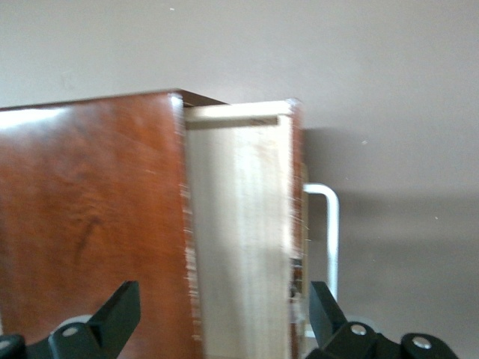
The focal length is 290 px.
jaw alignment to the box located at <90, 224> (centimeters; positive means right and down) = (-14, -1)
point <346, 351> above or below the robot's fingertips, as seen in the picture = below
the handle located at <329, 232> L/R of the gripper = right
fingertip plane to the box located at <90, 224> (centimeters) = 12
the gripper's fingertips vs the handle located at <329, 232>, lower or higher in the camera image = lower
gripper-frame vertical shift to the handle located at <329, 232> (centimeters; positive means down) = 4
